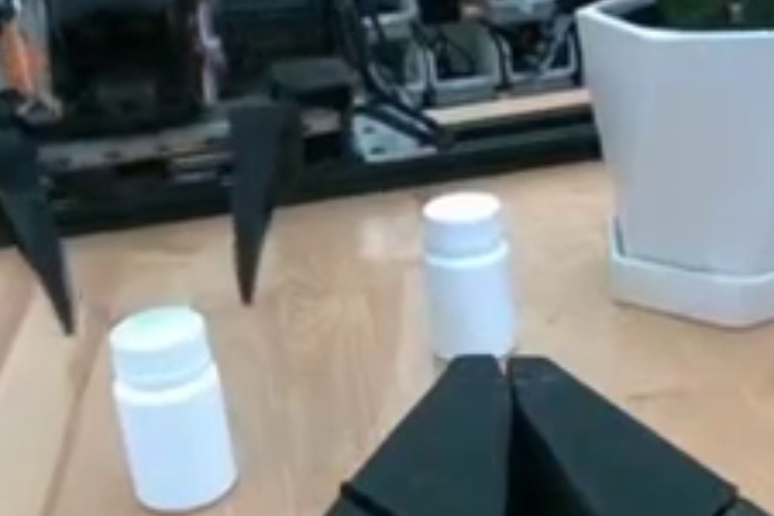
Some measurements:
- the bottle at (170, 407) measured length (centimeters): 7.8
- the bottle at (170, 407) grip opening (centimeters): 3.7
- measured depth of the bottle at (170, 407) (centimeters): 41.2
